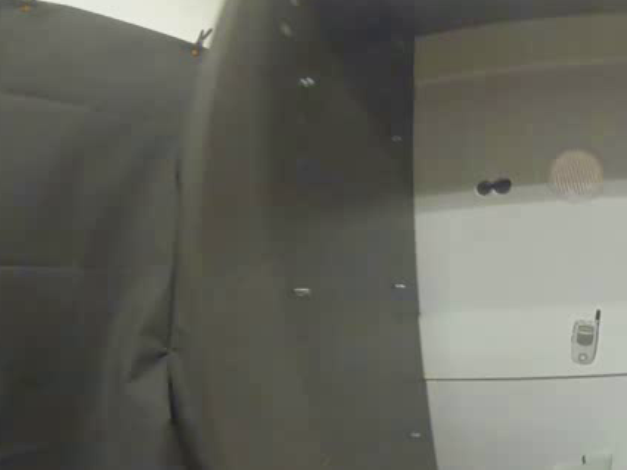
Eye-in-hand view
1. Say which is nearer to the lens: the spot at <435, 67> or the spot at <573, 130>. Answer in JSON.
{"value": "spot at <573, 130>"}
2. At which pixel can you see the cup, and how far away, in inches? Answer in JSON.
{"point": null, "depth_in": null}
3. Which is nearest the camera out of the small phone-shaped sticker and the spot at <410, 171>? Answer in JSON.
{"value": "small phone-shaped sticker"}
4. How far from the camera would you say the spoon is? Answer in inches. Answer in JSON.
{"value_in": null}
